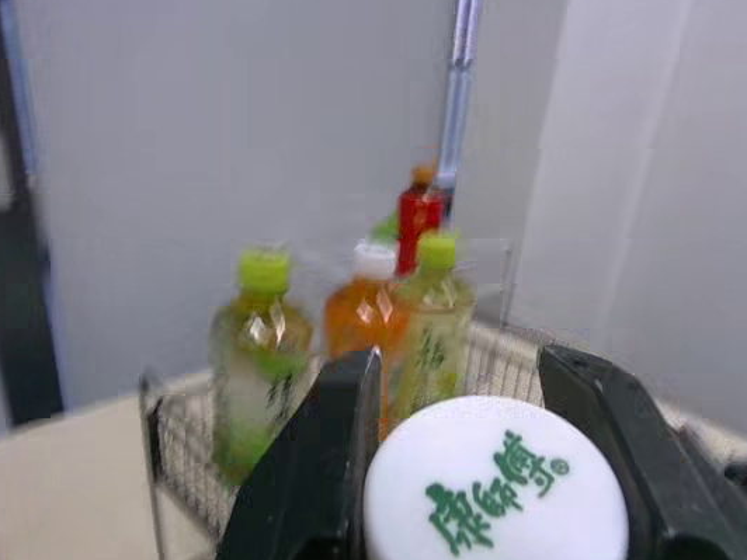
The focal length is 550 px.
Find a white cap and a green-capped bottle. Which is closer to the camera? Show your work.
White cap: pixel (496, 520), depth ≈ 6.2 cm
Green-capped bottle: pixel (261, 334), depth ≈ 33.4 cm
Comparison: 6.2 < 33.4
Closer to the camera: white cap
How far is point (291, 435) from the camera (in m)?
0.07
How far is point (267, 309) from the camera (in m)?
0.34
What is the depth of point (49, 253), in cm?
71.8
